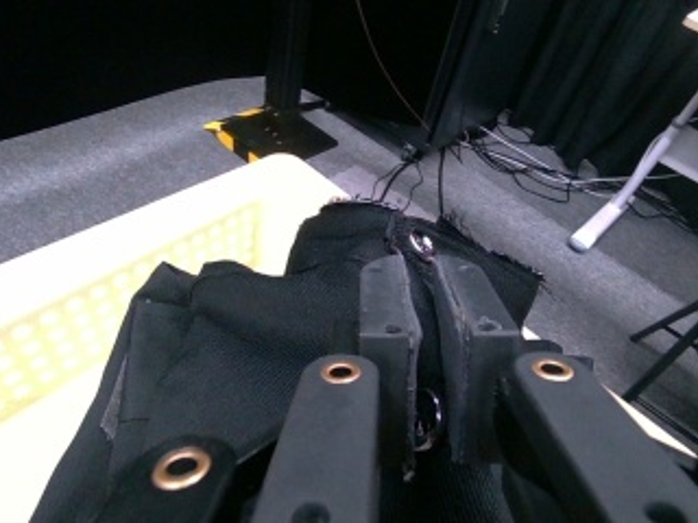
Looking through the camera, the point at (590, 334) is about 135 centimetres away.
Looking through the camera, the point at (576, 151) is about 193 centimetres away.
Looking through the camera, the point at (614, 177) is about 189 centimetres away.
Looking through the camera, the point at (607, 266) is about 157 centimetres away.
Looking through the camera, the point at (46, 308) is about 28 centimetres away.
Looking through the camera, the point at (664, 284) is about 156 centimetres away.
